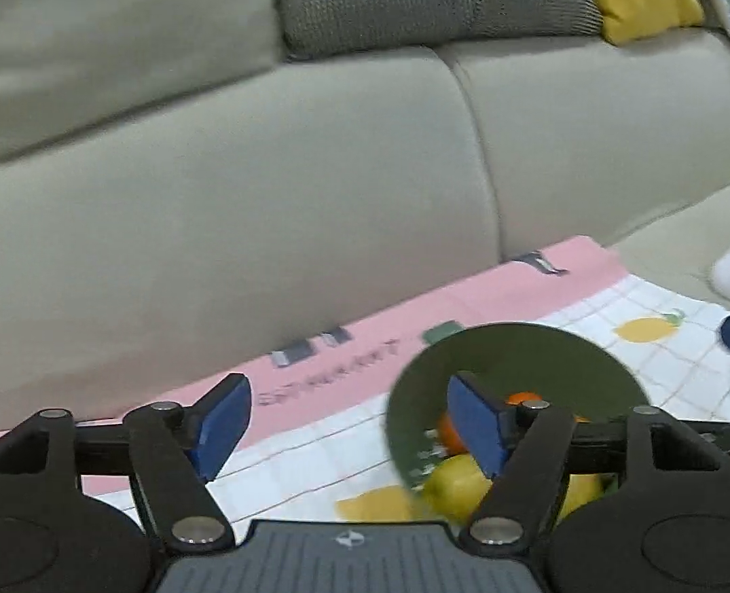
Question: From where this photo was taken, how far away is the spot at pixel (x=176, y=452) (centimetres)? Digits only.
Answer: 8.4

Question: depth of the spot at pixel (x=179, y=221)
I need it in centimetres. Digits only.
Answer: 48.0

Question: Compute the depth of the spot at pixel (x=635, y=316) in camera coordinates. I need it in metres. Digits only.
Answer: 0.501

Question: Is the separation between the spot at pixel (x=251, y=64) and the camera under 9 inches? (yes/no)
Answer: No.

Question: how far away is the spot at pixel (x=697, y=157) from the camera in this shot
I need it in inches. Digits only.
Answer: 28.3

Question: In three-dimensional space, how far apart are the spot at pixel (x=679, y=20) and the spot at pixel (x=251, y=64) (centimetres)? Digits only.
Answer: 76.2

